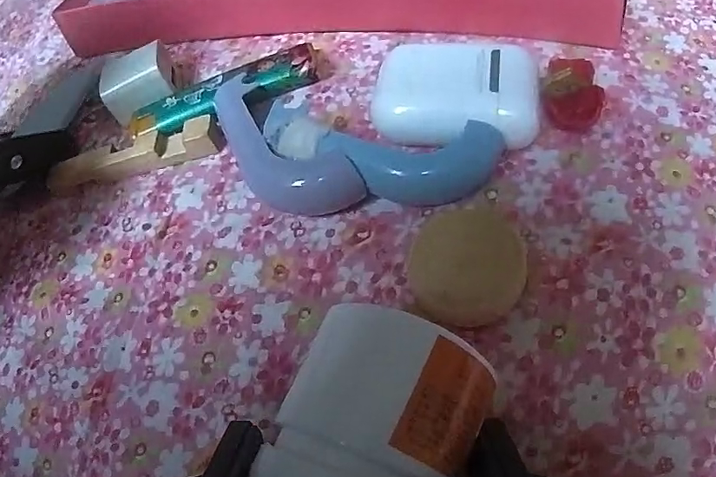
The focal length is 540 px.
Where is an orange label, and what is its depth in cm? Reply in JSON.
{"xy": [445, 404], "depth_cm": 9.8}
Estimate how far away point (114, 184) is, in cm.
19.3
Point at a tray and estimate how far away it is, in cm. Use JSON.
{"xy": [343, 9], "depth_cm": 19.5}
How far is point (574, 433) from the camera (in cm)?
12.1
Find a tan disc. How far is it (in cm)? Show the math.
Location: (469, 269)
Opposite edges: (407, 285), (526, 248)
Span in pixels = √((526 − 407)² + (285 − 248)²) = 125 px
Real span ≈ 3.2 cm
Depth = focal length × real span ÷ span in pixels = 540 × 3.2 ÷ 125 = 13.8 cm
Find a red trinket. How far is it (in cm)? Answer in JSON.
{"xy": [573, 104], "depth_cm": 15.6}
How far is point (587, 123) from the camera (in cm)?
15.5
